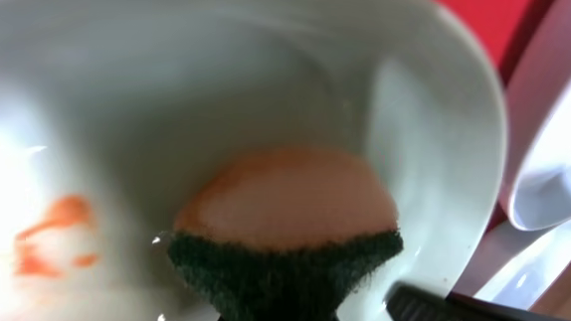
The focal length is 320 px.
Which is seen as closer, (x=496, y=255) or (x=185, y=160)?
(x=185, y=160)

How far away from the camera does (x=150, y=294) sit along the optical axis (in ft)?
0.283

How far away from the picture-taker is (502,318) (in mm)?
123

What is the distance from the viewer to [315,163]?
0.276 ft

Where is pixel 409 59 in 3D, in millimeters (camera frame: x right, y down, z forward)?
(30, -25, 80)

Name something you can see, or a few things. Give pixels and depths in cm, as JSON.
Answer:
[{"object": "sponge", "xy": [285, 215], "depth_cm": 7.2}]

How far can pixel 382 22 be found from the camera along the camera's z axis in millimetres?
69

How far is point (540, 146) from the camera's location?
151 mm

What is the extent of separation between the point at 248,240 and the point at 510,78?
106 millimetres

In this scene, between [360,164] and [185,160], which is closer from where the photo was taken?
[185,160]

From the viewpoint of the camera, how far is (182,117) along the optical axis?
2.60 inches

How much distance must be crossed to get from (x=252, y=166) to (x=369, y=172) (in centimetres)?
3.9

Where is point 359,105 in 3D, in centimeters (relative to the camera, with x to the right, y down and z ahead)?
(1.9, -1.4, 8.3)

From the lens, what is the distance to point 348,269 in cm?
7.1

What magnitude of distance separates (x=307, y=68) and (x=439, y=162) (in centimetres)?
6.3

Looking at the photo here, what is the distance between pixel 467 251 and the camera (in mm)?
127

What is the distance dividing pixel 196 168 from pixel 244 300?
31 mm
